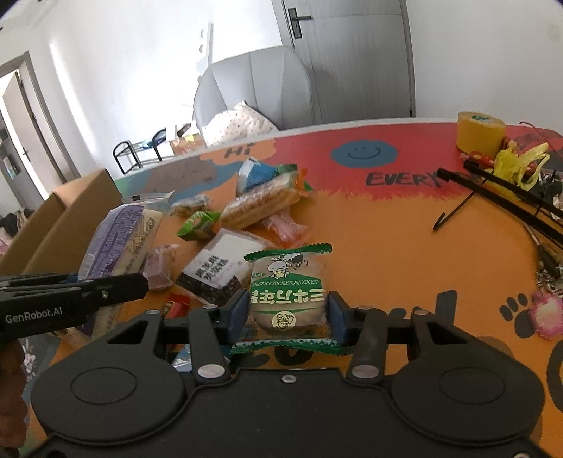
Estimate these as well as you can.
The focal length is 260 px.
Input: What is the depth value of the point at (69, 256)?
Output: Approximately 20.9 cm.
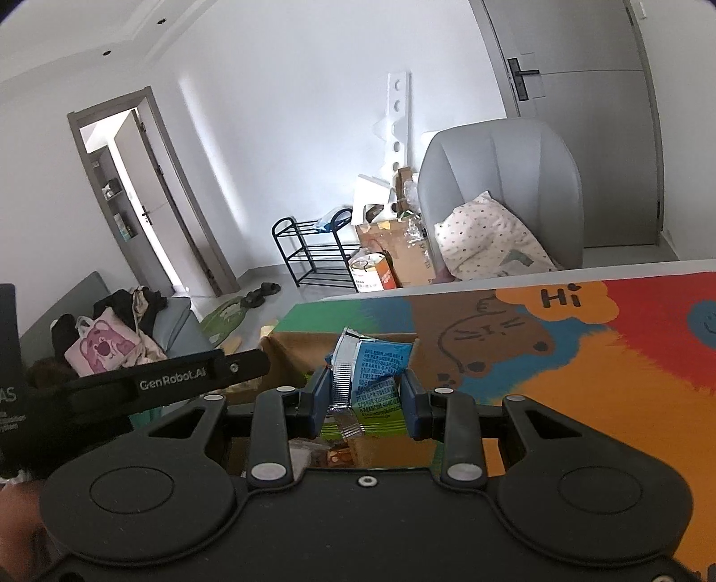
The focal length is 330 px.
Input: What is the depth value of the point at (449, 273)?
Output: Approximately 90.2 cm.
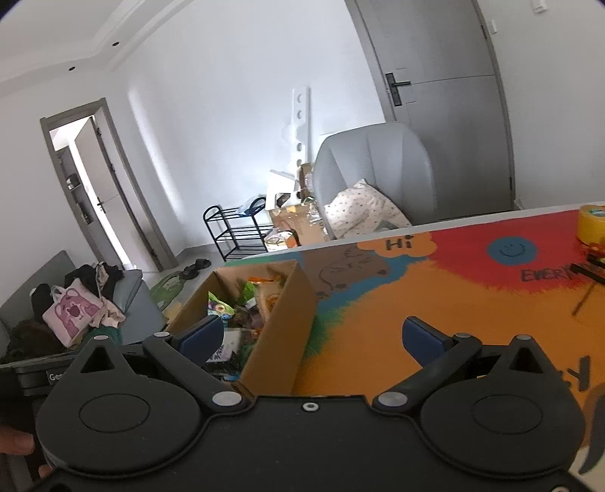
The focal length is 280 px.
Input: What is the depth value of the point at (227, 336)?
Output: Approximately 34.9 cm.
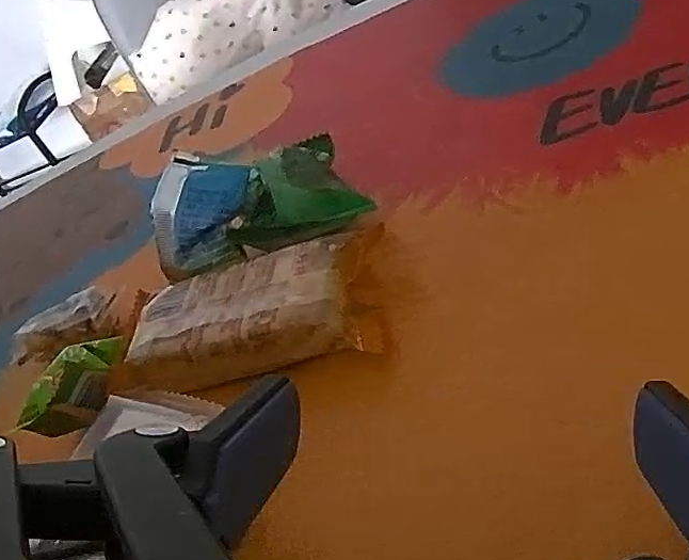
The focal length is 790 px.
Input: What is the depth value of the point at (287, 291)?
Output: Approximately 25.0 cm.
